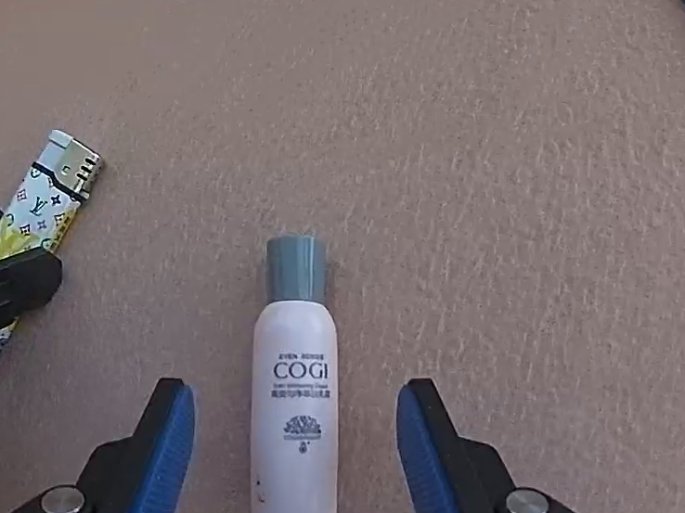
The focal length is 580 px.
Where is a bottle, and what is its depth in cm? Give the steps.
Pixel: (294, 400)
Endpoints: (252, 383), (338, 383)
Span in the image = 338 - 252 = 86 px
Real span ≈ 2.0 cm
Distance from the camera = focal length · real span / span in the image = 580 · 2.0 / 86 = 13.5 cm
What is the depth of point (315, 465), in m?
0.122
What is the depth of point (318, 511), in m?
0.120
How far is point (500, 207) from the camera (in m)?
0.144
